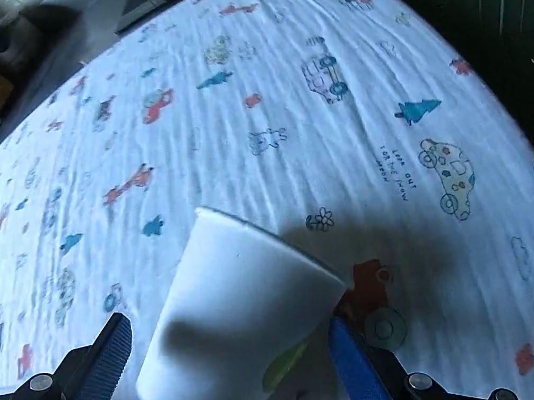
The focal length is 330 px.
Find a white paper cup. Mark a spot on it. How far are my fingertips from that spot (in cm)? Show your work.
Where the fingertips would meet: pixel (229, 324), depth ≈ 12.9 cm
White paper cup: pixel (233, 328), depth ≈ 11.2 cm
Ahead = object depth - fingertip depth = 11.2 - 12.9 = -1.7 cm
Right of the fingertips ≈ 0.1 cm
Down from the fingertips ≈ -0.3 cm
Straight-line distance = sqrt(ahead^2 + right^2 + down^2) = sqrt((-1.7)^2 + 0.1^2 + (-0.3)^2) = 1.7 cm
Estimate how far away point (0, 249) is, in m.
0.35
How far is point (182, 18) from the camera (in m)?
0.35
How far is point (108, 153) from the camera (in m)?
0.29
